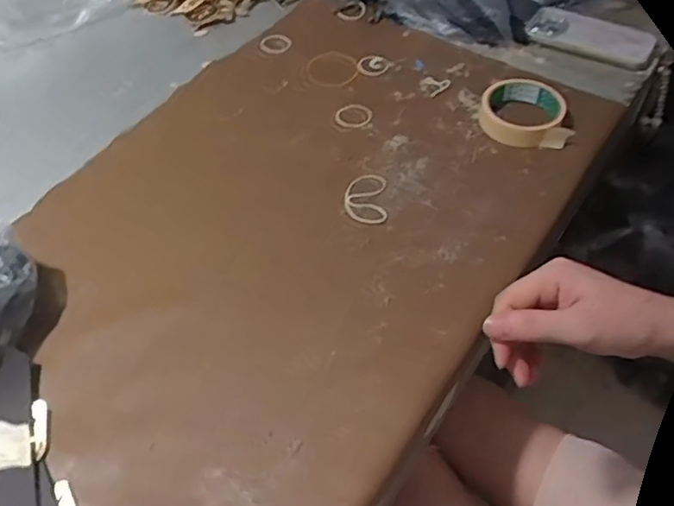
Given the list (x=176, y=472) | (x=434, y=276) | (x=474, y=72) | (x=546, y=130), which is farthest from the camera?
(x=474, y=72)

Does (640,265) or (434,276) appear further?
(640,265)

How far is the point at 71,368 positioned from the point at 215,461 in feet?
0.52

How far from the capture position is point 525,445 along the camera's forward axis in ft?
2.28

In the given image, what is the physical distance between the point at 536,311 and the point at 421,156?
0.31 meters

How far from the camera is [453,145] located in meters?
0.71

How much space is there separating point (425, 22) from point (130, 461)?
64.4cm

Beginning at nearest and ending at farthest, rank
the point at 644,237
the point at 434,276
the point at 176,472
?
the point at 176,472, the point at 434,276, the point at 644,237

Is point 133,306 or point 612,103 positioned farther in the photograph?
point 612,103

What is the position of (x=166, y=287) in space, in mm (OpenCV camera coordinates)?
(-166, 33, 625)

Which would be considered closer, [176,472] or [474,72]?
[176,472]

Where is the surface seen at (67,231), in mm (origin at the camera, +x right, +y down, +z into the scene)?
(-275, -22, 652)

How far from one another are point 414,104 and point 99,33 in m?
0.45

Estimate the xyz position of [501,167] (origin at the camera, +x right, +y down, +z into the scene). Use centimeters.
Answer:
(17.9, -9.3, 69.3)

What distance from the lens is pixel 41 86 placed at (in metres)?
0.82

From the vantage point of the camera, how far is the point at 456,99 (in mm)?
755

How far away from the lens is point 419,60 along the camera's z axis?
81.3 centimetres

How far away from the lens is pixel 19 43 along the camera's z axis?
0.88m

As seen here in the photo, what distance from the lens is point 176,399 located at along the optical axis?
1.777ft

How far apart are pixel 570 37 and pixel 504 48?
0.09 metres

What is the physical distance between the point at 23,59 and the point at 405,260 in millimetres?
606

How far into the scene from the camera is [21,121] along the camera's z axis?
0.79 meters

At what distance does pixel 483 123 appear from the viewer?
0.72 metres
